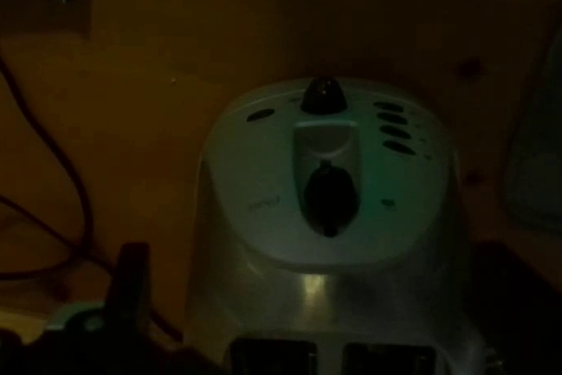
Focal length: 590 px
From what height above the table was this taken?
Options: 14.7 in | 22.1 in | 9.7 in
14.7 in
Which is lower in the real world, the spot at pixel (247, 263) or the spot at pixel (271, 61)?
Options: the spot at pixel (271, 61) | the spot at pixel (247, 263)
the spot at pixel (271, 61)
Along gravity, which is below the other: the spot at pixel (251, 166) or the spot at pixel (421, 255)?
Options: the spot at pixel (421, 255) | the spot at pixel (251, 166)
the spot at pixel (251, 166)
